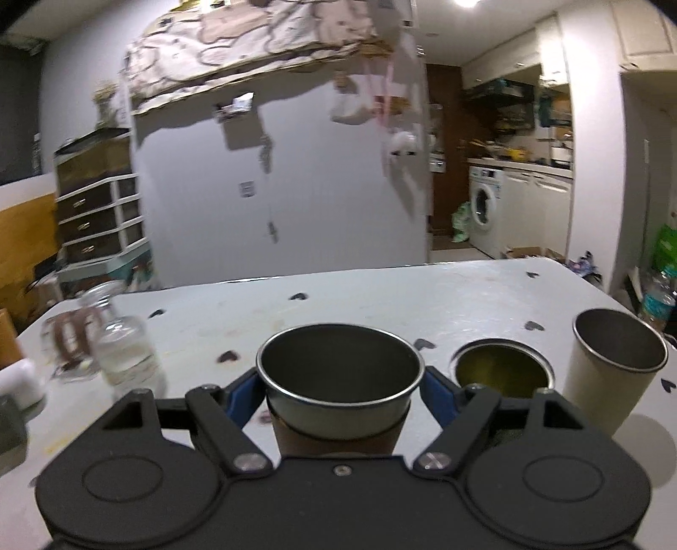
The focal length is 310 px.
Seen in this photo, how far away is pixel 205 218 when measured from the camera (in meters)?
1.099

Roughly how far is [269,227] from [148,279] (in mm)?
553

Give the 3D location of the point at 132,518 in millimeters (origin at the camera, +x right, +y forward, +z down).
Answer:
(-35, 33, 37)

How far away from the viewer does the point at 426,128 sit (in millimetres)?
1007

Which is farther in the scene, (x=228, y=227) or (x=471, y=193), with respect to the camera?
(x=471, y=193)

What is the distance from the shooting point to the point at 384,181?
1073 millimetres

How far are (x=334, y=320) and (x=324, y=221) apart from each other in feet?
2.535

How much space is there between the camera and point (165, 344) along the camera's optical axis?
0.383 meters

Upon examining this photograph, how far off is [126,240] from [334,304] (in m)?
0.947

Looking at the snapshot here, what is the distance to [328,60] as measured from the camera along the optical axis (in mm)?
857

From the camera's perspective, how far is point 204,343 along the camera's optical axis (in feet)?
1.253

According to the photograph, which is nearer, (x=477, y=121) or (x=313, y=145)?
(x=313, y=145)

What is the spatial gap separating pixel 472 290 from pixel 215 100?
1058 mm

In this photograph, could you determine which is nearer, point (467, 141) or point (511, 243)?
point (511, 243)

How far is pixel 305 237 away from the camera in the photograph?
3.763 feet

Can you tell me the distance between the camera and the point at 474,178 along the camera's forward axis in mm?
2699

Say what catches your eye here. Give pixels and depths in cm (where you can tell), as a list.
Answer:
- cream metal cup (614, 372)
- brown sleeve (338, 446)
- green cup (502, 370): 20.0 cm

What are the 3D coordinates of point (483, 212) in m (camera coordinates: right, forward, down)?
(1.279, 2.653, -0.756)
